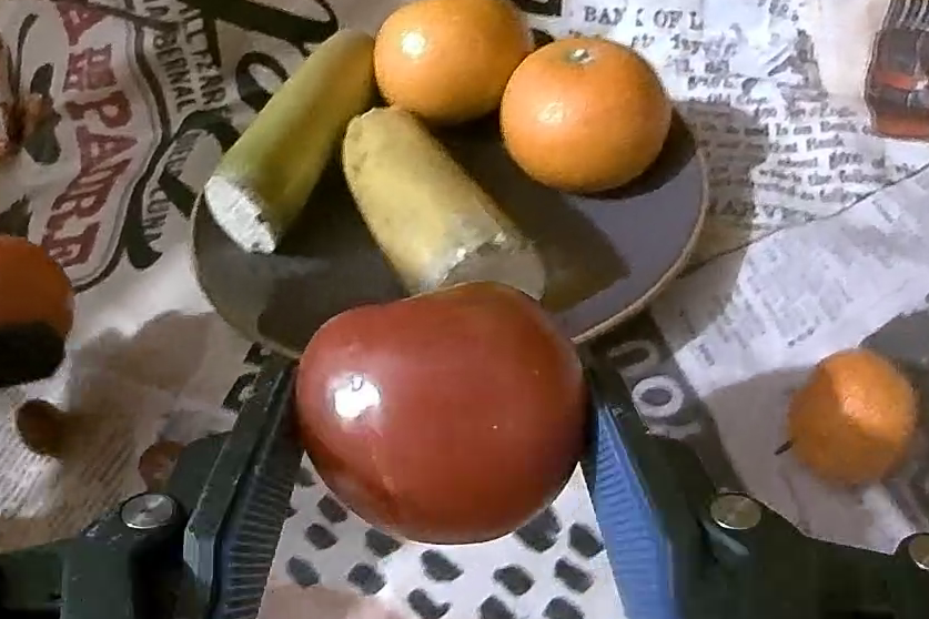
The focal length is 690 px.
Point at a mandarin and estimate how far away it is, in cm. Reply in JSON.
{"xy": [586, 113], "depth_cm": 23.2}
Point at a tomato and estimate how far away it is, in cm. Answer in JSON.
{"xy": [0, 283], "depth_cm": 17.8}
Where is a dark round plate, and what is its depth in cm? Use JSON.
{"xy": [611, 253], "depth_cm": 22.7}
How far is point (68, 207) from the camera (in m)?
0.321
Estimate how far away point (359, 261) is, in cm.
25.2
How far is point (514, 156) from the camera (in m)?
0.259
